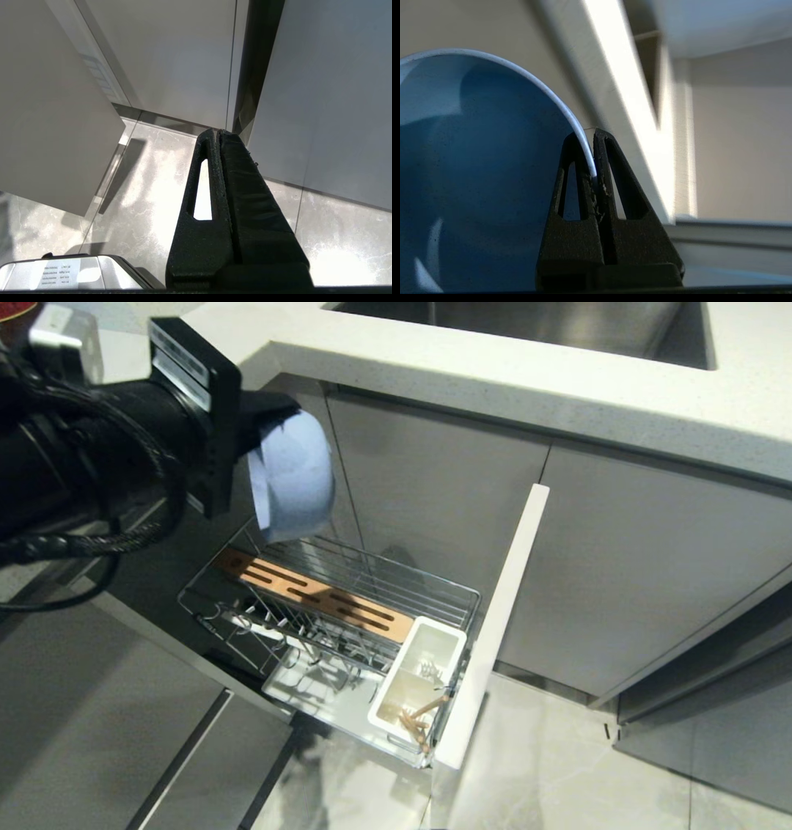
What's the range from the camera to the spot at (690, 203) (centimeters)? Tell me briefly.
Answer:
57.9 cm from the camera.
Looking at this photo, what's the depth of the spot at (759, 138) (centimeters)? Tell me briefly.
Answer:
Estimated at 61.1 cm.
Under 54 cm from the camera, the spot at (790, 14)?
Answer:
No
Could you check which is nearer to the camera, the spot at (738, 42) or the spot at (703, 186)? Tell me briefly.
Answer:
Should be the spot at (703, 186).
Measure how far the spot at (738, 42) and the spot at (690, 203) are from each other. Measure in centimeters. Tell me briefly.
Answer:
That's roughly 53.5 cm.
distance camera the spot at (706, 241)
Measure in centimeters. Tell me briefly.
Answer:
Somewhere near 59.3 cm.
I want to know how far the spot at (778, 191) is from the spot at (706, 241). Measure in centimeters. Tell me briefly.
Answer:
roughly 17.1 cm
